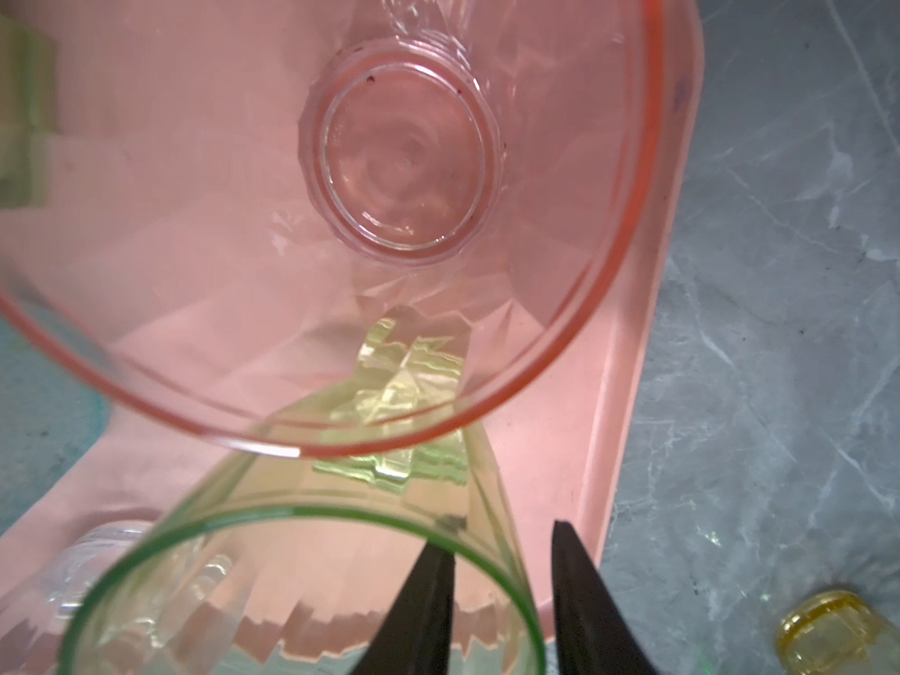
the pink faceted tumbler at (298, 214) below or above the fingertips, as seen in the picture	above
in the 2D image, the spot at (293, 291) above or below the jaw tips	above
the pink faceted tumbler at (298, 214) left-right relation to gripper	left
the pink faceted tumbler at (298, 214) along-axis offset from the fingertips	6.7 centimeters
